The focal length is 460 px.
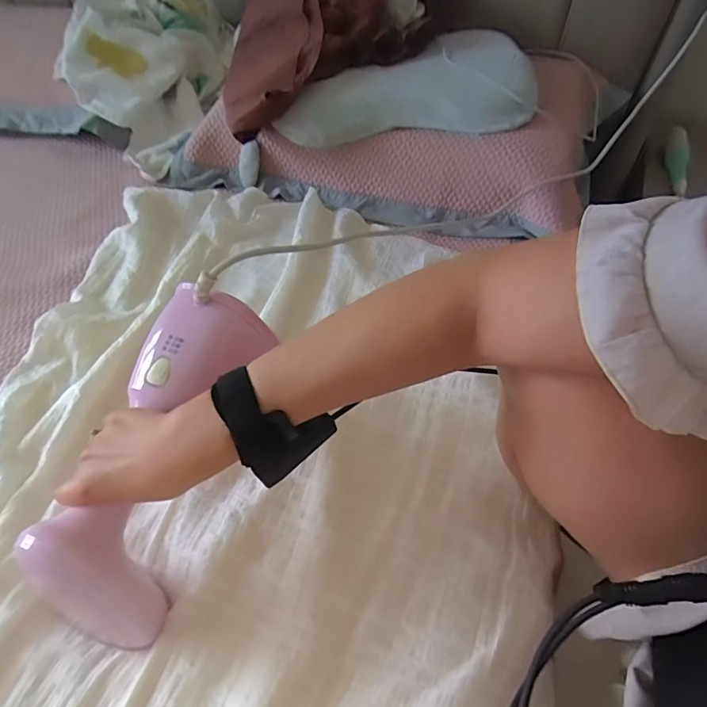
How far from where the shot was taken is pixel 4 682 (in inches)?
13.61

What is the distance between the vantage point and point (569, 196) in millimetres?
603

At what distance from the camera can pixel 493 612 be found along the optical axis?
0.38m

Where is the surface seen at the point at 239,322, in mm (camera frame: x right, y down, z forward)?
(-97, -27, 394)

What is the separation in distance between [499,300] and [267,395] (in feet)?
0.51

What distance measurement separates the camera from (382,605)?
0.38 meters

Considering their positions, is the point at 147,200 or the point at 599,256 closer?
the point at 599,256

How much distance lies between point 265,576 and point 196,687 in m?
0.09

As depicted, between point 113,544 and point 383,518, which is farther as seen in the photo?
point 383,518

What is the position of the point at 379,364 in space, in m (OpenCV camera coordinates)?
(0.016, 0.007, 0.287)

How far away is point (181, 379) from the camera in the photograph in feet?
1.21

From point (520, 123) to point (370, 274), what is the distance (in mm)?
280

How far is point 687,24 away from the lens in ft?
2.99

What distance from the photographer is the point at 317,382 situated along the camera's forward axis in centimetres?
29.2

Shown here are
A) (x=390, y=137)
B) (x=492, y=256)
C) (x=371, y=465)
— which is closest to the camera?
(x=492, y=256)

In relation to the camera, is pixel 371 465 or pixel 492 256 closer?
pixel 492 256

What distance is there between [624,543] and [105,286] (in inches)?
24.44

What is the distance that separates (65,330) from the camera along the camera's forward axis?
1.729ft

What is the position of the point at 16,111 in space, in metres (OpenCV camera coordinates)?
(-0.580, -0.416, 0.789)

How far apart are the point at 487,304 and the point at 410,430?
0.24 meters

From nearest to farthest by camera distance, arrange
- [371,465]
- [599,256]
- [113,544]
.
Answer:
1. [599,256]
2. [113,544]
3. [371,465]

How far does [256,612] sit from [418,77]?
63.3cm

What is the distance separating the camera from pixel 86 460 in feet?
1.06
